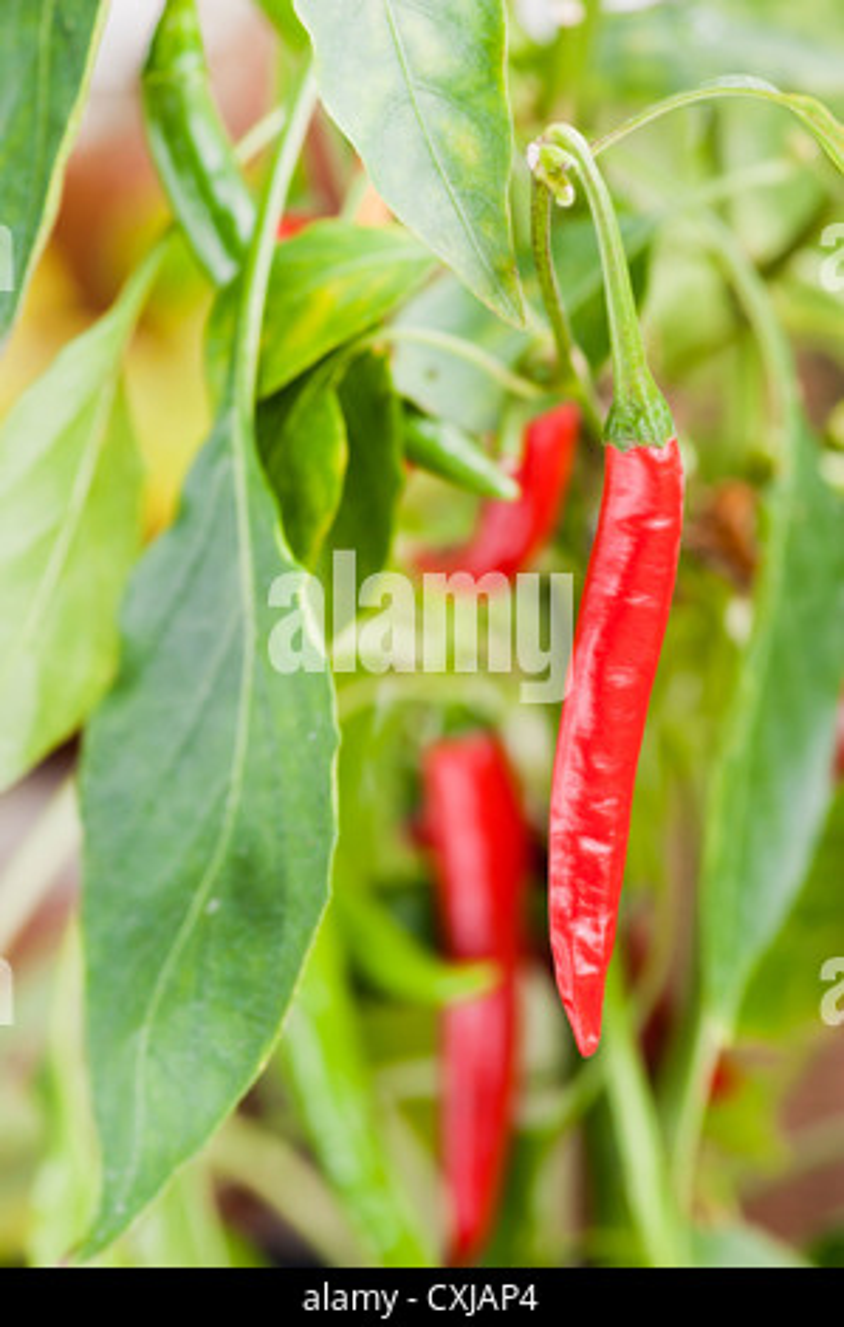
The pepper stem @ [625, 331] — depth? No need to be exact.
28 cm
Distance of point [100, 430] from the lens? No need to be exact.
37 cm
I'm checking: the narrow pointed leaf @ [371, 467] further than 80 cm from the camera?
No
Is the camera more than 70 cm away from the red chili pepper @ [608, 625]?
No
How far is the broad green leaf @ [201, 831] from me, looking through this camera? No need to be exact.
33 cm
